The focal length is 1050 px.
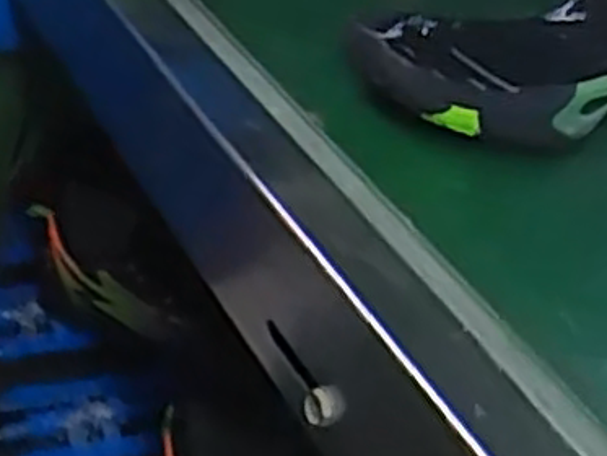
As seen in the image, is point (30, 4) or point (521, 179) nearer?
point (521, 179)

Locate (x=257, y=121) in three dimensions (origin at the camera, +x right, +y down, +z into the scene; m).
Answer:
(-0.023, -0.053, 0.524)

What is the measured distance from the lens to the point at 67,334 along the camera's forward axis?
3.143 feet

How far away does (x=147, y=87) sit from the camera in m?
0.574

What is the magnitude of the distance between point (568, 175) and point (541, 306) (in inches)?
4.79

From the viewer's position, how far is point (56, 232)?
0.939 m

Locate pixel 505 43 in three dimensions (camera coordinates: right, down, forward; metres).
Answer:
(0.116, -0.107, 0.622)

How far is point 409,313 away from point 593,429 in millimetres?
78

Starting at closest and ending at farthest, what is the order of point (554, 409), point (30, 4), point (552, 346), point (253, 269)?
1. point (554, 409)
2. point (552, 346)
3. point (253, 269)
4. point (30, 4)

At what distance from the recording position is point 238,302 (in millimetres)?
500

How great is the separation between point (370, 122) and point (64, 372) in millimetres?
494

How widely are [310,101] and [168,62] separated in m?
0.080

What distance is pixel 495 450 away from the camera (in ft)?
1.215

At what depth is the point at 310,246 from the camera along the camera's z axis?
17.77 inches

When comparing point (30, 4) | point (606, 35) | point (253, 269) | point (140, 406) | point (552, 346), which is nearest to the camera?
point (552, 346)

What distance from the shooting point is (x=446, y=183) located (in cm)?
53.4

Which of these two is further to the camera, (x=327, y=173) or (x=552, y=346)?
(x=327, y=173)

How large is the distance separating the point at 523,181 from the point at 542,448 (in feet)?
0.657

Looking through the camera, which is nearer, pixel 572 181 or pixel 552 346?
pixel 552 346

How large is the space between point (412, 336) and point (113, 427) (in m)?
0.542

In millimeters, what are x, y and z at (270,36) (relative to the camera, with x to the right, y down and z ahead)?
(-20, -117, 640)

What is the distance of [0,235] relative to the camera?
98.2 cm

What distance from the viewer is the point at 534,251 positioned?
0.512 metres
